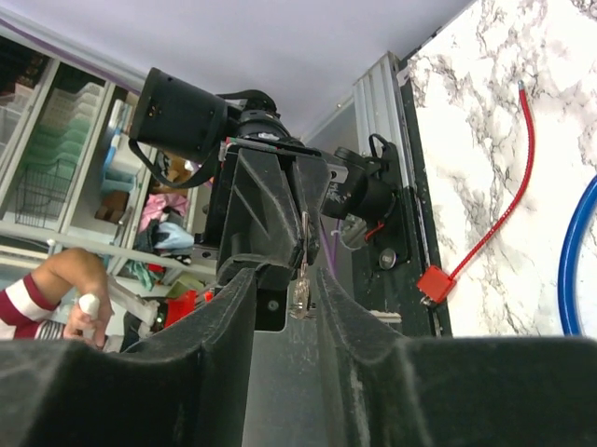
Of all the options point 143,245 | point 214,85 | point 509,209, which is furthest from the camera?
point 143,245

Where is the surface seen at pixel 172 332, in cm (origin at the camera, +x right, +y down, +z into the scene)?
(-2.9, 2.4, 8.1)

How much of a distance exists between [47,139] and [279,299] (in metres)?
2.29

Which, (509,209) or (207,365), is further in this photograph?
(509,209)

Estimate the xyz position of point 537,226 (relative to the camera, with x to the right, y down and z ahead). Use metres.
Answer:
(0.238, 0.001, 0.364)

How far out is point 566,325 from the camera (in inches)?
12.31

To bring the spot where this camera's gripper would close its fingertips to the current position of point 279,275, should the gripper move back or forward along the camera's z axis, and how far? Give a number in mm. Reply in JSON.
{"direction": "forward", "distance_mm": 97}

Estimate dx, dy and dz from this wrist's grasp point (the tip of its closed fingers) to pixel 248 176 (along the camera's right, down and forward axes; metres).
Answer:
(-0.023, -0.047, 0.057)

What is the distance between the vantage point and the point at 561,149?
0.36 meters

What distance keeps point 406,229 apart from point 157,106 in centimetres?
35.7

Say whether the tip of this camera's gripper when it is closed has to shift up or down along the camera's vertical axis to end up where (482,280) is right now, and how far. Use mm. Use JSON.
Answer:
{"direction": "down", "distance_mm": 41}

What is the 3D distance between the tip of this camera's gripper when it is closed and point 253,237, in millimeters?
73

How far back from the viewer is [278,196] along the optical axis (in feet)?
0.56

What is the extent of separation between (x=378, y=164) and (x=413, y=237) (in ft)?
0.46

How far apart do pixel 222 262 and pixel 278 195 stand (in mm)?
88

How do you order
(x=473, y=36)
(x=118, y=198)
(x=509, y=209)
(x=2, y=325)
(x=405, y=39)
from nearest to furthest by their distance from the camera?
1. (x=509, y=209)
2. (x=473, y=36)
3. (x=405, y=39)
4. (x=2, y=325)
5. (x=118, y=198)

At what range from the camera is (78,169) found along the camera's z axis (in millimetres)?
1973

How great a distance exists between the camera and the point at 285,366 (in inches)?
25.79

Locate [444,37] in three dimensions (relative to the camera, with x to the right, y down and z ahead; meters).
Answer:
(0.215, -0.282, 0.544)

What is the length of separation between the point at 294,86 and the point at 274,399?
59.4 cm

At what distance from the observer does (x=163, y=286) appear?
211.4 cm

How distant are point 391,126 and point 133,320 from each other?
960mm

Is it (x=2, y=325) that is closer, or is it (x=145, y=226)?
(x=2, y=325)

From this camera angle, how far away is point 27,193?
75.37 inches

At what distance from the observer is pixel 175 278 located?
6.856 feet

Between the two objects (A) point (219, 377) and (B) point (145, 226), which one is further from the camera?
(B) point (145, 226)

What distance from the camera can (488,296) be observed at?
38.7 centimetres
